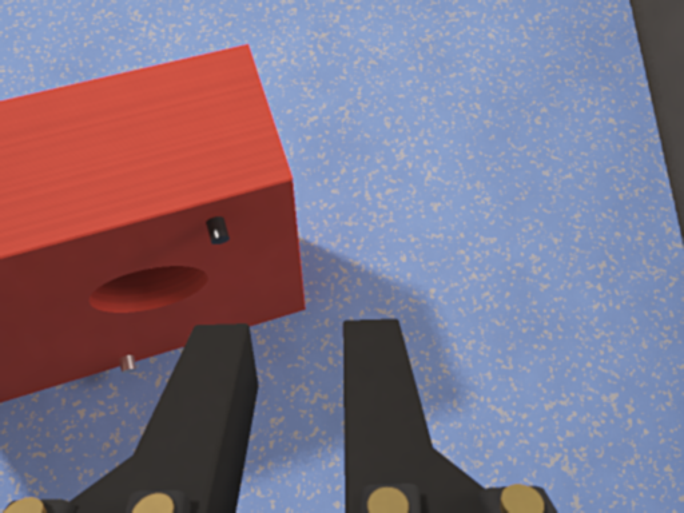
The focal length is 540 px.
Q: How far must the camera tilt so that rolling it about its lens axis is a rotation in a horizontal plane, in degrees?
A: 20°
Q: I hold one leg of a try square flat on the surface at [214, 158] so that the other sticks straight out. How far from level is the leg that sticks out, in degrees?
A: 90°
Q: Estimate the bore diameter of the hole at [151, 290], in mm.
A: 39 millimeters
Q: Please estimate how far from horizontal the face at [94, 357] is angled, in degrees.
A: 90°
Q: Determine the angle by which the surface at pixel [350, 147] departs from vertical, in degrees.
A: 90°
